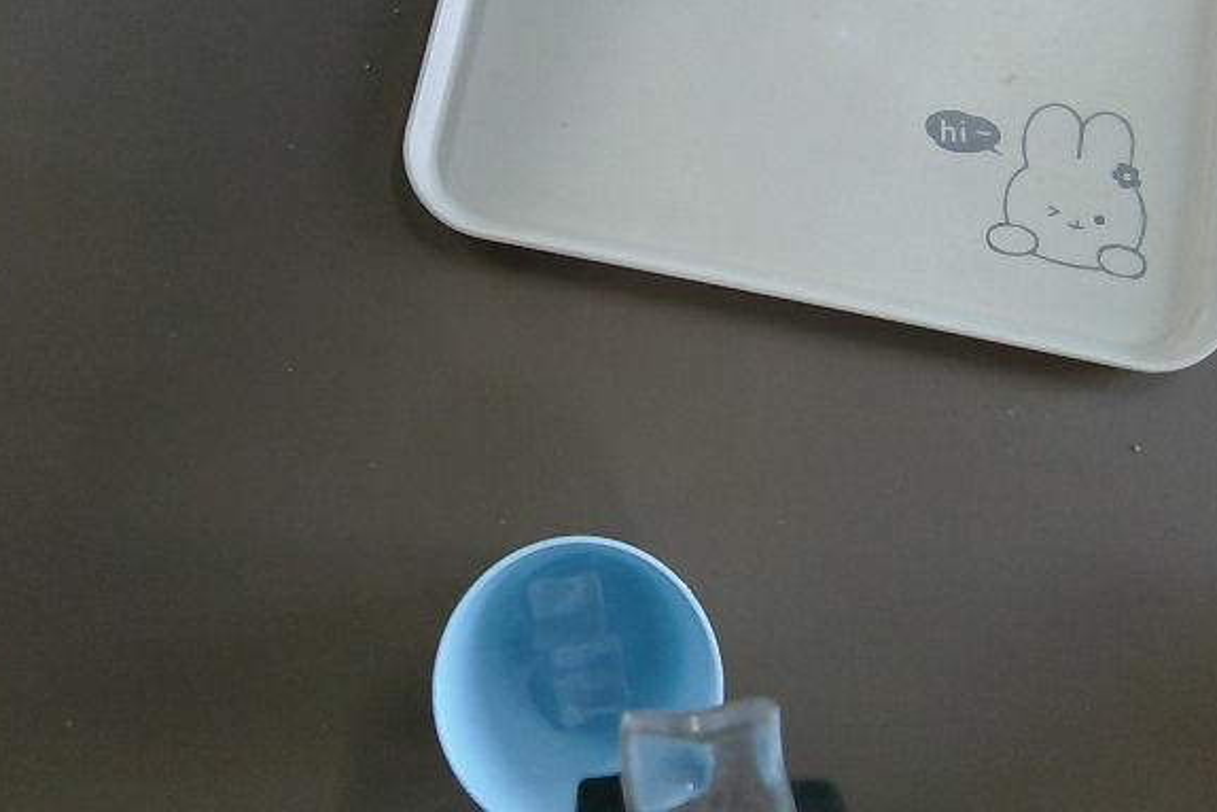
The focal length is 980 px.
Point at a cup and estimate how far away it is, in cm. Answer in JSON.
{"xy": [575, 632], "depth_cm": 33.0}
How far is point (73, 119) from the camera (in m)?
0.368
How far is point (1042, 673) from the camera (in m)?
0.339
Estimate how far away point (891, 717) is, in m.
0.335
